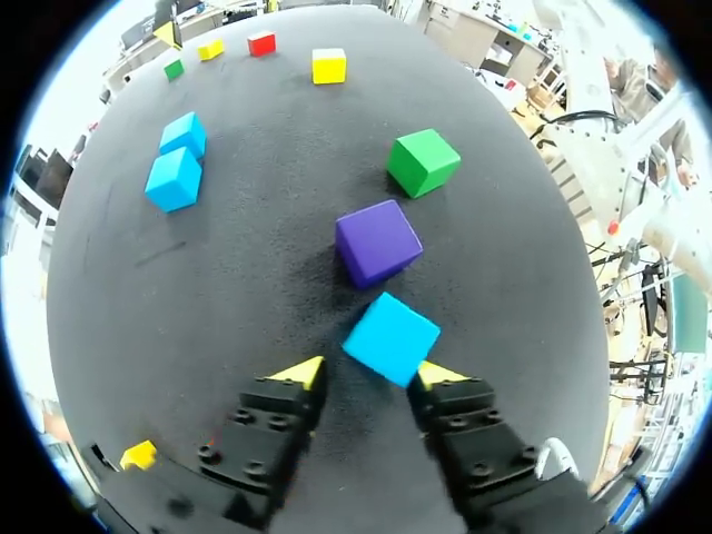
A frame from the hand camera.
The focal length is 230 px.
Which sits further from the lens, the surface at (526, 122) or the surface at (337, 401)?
the surface at (526, 122)
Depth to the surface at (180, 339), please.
10.3 centimetres
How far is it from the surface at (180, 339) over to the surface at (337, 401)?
10.0 centimetres
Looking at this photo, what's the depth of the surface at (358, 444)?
10.3 centimetres
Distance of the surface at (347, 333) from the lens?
11.9 centimetres
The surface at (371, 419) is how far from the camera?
10.8 centimetres
